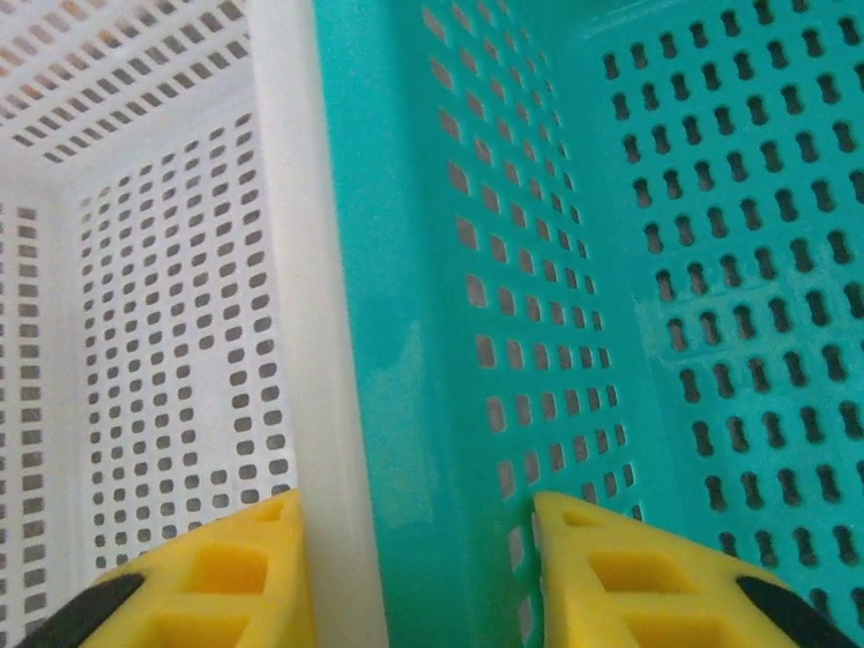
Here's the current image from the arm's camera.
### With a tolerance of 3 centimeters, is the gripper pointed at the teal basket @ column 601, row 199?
No

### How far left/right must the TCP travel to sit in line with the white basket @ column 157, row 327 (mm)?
Should be 138 millimeters left.

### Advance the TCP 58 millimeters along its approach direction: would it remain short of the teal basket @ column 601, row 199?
Yes

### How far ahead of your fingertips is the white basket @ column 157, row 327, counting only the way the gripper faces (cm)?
About 16.1 centimeters, forward only.

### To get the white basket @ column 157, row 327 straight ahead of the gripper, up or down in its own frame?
Move the gripper down.

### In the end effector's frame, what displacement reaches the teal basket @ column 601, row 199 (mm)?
It's 57 millimeters right, 30 millimeters up and 115 millimeters forward in the gripper's frame.

